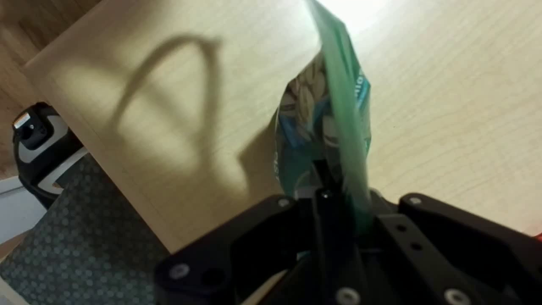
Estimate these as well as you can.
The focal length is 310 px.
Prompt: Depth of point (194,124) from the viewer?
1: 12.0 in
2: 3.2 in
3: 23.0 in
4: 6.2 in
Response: 1

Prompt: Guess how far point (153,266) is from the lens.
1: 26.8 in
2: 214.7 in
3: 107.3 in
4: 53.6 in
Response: 1

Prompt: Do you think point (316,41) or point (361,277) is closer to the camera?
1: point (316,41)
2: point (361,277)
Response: 2

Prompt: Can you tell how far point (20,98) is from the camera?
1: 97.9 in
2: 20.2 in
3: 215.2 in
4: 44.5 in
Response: 4

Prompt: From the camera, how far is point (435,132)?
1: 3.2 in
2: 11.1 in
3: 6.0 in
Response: 2

